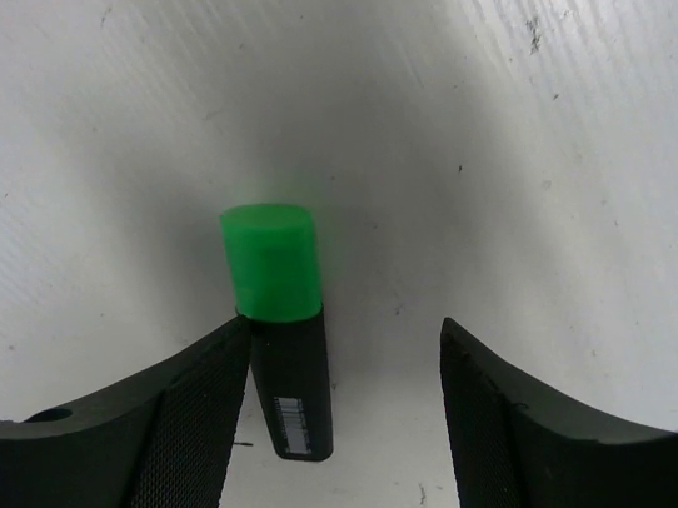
[request] How far away does the green-capped black highlighter at pixel column 282, row 328 sit from the point where this was shot (m)?
[reply] 0.149 m
[request] Exercise: find the lateral displacement from the fingertips to the green-capped black highlighter at pixel column 282, row 328. Report lengths in m.
[reply] Left 0.019 m
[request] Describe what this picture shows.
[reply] A black object with a green cap-like end and a barcode label lies on a pale, marked surface near the dark fingers of a gripper.
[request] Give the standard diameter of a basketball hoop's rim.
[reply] A standard basketball rim is 18 inches (about 46 cm) in diameter.
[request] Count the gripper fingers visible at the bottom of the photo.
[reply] There are two gripper fingers visible.
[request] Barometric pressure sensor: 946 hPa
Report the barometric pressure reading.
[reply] 946 hPa
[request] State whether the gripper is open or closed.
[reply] The gripper is open.
